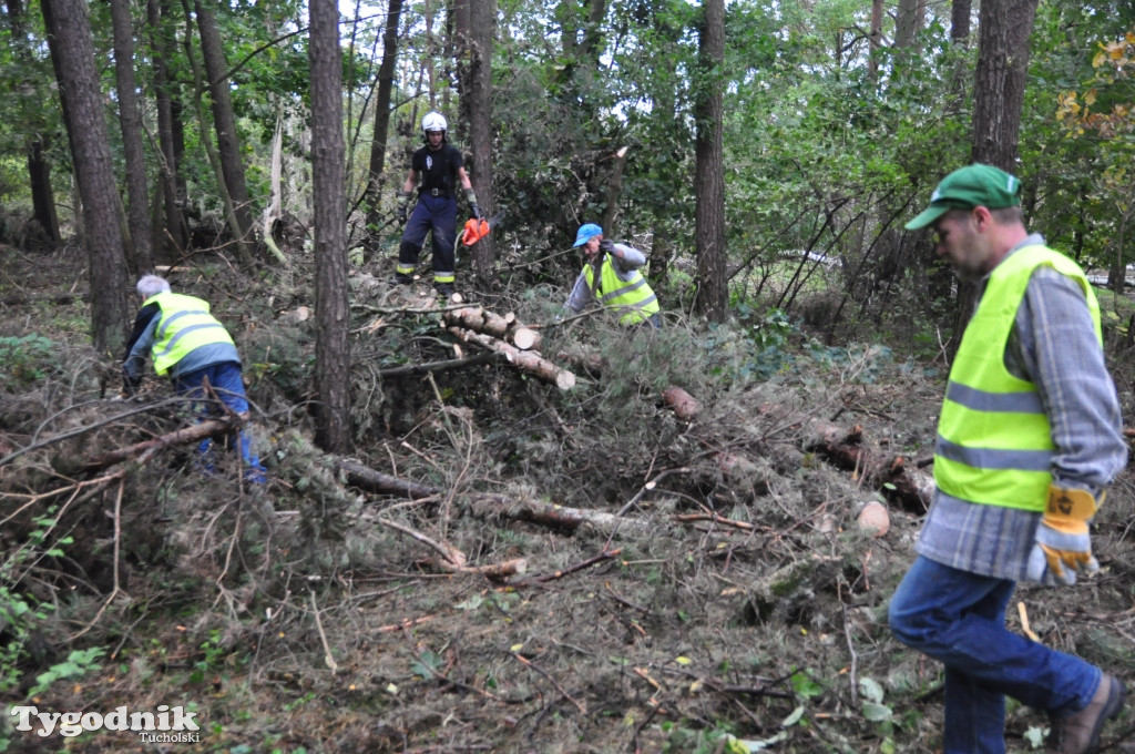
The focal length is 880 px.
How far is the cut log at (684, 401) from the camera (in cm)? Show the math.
Edges: (664, 390), (697, 416)
Actual span ≈ 31.1 cm
Span in pixels = √((697 - 664)² + (416 - 390)²) = 42 px
Distance from the camera = focal length × actual span / span in pixels = 880 × 31.1 / 42 = 651.6 cm
